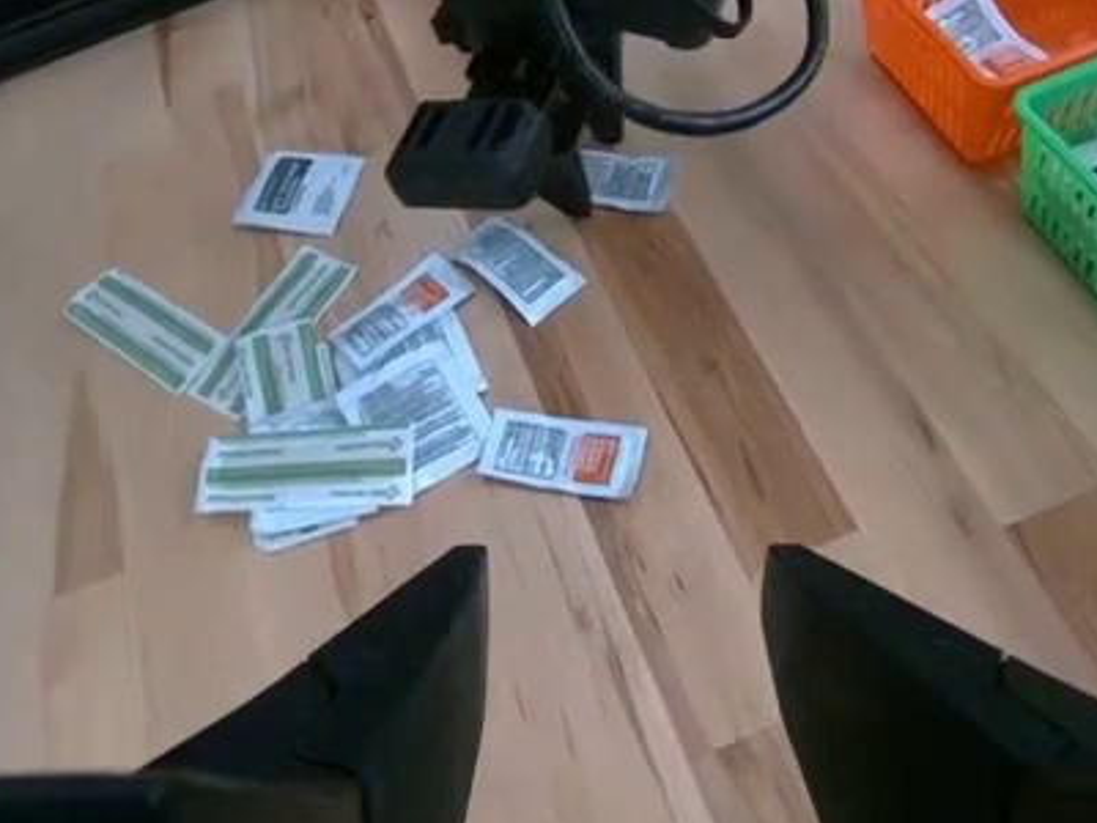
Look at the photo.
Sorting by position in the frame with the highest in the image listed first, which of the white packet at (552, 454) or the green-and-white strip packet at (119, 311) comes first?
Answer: the green-and-white strip packet
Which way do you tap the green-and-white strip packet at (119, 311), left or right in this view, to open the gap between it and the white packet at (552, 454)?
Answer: left
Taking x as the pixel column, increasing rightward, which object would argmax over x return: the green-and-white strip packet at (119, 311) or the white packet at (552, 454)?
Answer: the white packet
